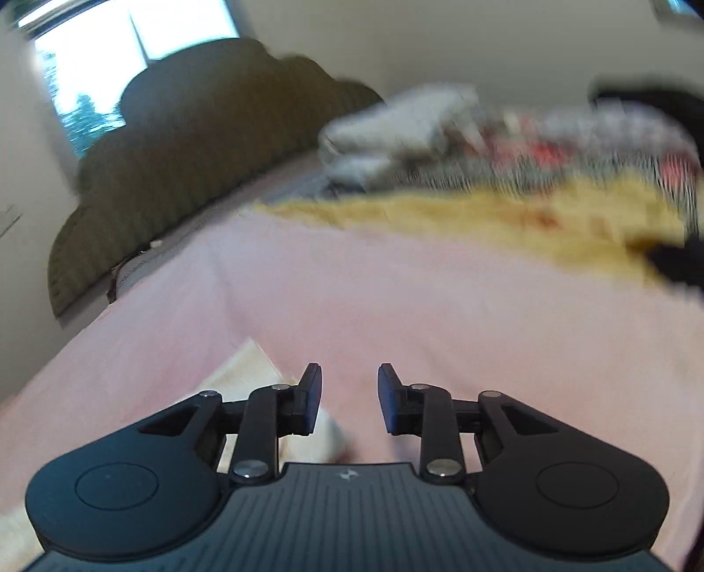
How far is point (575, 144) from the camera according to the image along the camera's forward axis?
0.453 meters

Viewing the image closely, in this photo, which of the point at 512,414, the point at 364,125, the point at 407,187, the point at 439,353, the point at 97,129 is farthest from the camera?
the point at 97,129

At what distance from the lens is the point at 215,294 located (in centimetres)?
46.6

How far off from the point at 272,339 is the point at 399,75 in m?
1.911

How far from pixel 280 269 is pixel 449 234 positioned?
232mm

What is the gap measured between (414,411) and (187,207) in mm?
1507

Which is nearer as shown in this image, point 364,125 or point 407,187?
point 407,187

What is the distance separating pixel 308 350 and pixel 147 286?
553 millimetres

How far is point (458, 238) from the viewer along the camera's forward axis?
37.1cm

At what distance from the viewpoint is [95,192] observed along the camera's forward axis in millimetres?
1044

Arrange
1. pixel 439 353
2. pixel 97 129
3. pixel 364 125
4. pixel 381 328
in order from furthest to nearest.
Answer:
pixel 97 129 > pixel 364 125 > pixel 381 328 > pixel 439 353

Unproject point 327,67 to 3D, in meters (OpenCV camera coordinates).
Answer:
(-0.129, -1.244, 1.479)

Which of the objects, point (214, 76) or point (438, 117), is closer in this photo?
point (438, 117)

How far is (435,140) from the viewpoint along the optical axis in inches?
24.52

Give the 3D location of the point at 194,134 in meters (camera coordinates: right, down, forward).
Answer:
(-0.705, -0.721, 1.224)

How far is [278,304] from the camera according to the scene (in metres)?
0.383

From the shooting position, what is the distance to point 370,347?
276mm

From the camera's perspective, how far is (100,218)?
1.093 meters

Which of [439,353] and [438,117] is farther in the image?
[438,117]

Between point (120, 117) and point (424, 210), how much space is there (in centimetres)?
140.4

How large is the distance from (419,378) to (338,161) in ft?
2.306

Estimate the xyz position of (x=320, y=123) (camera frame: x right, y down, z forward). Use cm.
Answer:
(-16.0, -89.7, 154.6)

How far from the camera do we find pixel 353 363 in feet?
0.877
